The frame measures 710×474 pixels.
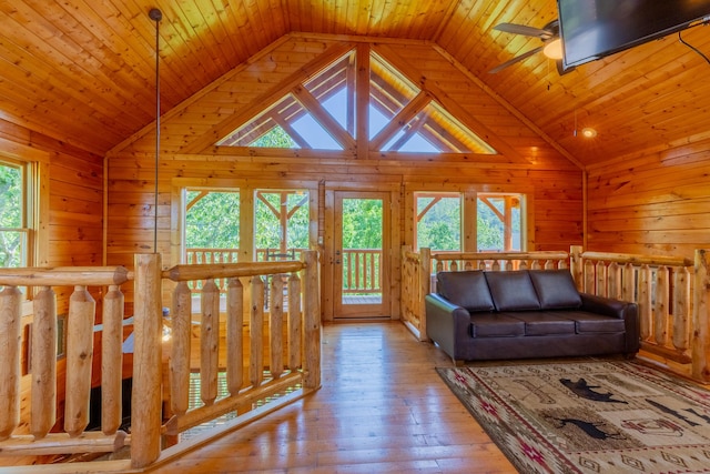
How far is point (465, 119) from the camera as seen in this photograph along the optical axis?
5.36m

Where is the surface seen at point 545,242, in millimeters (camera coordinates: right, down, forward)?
(3043, 89, 5480)

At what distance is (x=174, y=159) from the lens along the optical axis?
4.90m

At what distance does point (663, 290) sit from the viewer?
315 centimetres

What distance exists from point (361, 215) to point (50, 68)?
12.4ft

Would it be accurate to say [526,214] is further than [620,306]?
Yes

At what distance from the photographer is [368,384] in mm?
2768

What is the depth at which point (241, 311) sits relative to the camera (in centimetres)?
217

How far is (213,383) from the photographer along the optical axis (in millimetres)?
2012

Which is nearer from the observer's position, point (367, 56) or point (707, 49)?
point (707, 49)

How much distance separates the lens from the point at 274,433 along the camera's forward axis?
2.07 meters

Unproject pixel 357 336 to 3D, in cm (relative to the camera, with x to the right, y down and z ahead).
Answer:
(3, 122, 420)

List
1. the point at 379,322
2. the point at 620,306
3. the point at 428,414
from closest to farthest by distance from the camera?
the point at 428,414 → the point at 620,306 → the point at 379,322

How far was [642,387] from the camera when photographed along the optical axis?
2629 millimetres

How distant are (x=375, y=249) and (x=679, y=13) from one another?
13.0 feet

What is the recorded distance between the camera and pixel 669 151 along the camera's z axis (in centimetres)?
440

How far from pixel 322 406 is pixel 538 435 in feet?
4.47

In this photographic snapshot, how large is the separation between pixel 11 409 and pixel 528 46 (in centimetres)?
563

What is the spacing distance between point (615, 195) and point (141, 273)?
607 centimetres

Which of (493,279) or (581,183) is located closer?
(493,279)

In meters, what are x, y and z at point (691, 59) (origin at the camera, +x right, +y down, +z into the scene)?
(3.29, -1.74, 3.35)

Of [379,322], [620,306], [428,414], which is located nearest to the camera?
[428,414]

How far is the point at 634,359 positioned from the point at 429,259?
7.00 feet
